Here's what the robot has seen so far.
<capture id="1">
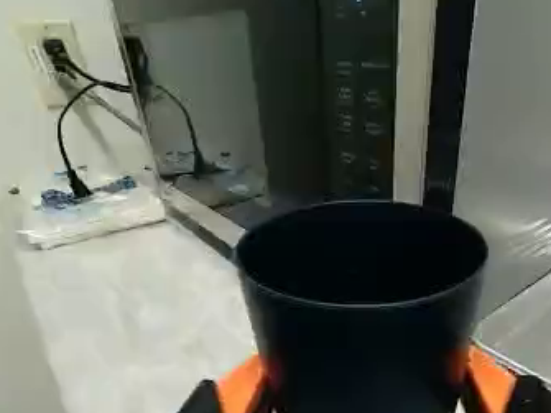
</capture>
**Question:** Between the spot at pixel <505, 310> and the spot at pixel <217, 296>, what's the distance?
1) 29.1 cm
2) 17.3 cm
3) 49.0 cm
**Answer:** 1)

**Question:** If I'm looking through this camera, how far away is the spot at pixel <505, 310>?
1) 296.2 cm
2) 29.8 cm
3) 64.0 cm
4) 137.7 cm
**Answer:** 2)

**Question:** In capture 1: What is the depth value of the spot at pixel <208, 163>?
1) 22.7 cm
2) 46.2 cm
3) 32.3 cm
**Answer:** 2)

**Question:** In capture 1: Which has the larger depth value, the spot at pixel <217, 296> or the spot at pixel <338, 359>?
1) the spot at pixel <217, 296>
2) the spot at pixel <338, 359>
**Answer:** 1)

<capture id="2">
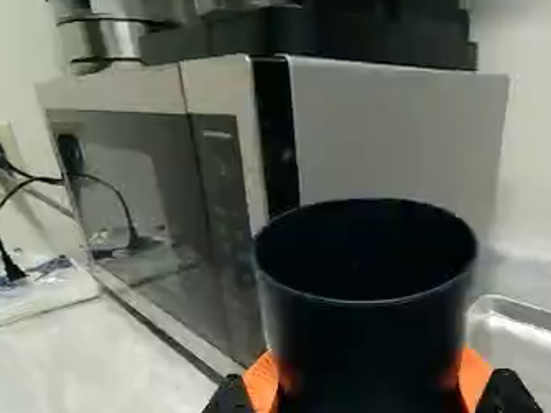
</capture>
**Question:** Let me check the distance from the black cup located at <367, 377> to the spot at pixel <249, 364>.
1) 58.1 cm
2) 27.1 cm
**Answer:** 2)

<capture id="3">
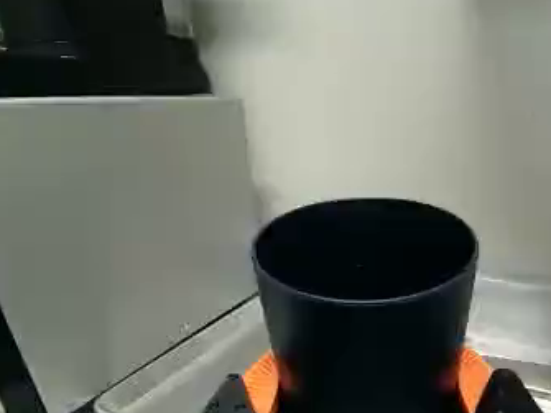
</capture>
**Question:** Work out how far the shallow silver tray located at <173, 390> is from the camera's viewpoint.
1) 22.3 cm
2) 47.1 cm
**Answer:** 2)

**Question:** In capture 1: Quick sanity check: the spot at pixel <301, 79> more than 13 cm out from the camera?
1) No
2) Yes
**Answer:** 2)

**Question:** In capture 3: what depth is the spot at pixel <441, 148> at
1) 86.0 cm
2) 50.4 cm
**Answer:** 2)

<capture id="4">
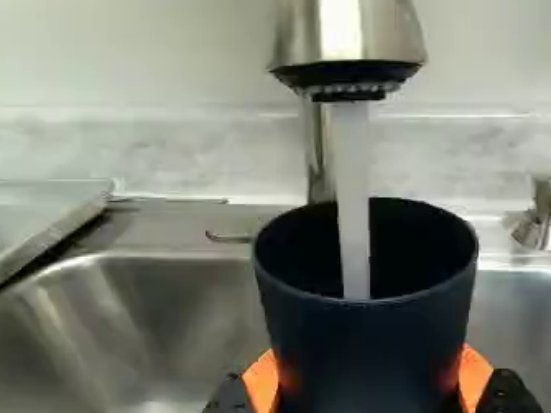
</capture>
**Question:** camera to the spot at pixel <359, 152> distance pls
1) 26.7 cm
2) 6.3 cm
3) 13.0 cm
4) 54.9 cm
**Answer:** 3)

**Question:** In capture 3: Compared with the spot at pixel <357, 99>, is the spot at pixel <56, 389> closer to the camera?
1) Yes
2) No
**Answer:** 1)

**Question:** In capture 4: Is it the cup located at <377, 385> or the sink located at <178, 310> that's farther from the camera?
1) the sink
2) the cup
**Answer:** 1)

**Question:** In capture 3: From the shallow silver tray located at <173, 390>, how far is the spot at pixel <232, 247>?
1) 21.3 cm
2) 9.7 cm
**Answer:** 1)

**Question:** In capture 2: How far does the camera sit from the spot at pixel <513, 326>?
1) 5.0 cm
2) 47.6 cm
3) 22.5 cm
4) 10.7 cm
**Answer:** 2)

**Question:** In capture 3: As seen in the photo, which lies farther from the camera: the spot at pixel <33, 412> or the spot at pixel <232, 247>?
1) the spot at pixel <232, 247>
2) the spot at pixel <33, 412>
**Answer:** 1)

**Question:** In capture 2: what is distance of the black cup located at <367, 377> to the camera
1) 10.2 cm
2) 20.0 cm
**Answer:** 1)

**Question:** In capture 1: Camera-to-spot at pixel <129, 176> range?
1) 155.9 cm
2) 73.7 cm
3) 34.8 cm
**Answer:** 2)

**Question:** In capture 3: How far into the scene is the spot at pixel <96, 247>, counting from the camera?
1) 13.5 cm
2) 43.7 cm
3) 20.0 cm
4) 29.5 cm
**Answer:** 2)

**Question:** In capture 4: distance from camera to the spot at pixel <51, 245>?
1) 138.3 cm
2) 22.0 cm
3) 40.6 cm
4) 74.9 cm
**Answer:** 3)

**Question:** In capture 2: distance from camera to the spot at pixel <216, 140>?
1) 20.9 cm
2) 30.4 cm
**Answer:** 2)

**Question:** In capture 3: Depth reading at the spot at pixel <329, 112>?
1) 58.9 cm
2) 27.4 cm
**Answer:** 1)

